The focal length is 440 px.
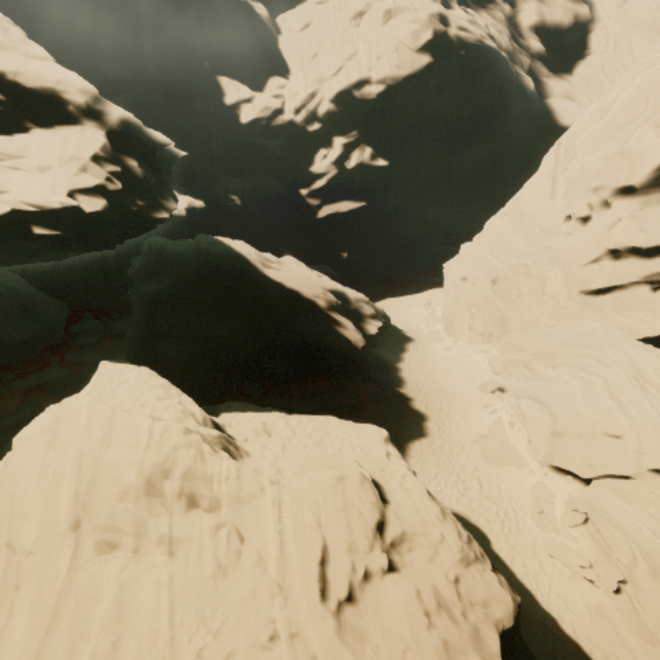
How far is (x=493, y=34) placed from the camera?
72.3 m

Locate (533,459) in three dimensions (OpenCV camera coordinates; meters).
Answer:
(10.94, 7.00, 23.81)

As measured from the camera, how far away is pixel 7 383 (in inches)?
1176

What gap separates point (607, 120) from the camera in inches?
1217

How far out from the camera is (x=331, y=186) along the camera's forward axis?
6293 cm

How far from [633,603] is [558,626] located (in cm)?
334

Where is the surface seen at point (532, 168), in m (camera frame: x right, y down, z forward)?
(33.24, -26.56, 72.95)

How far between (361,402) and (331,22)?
188ft

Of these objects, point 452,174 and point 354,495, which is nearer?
point 354,495

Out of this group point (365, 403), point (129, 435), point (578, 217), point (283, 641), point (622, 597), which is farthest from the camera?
point (578, 217)

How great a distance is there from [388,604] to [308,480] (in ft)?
12.5

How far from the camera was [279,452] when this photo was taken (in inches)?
611

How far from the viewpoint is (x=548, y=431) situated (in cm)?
2227

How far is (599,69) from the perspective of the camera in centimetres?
8061

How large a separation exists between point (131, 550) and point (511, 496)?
61.4ft

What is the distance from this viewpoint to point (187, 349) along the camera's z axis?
2922 cm

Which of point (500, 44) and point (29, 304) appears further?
point (500, 44)

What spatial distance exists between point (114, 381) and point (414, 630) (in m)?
12.6

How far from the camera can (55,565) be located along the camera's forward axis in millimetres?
9924

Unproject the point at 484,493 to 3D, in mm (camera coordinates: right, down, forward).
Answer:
(7920, 8442, 22686)

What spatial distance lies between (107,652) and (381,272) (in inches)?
2440

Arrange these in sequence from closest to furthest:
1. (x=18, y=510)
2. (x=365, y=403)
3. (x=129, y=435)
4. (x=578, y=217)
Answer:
(x=18, y=510), (x=129, y=435), (x=365, y=403), (x=578, y=217)

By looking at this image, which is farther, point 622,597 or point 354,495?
point 622,597
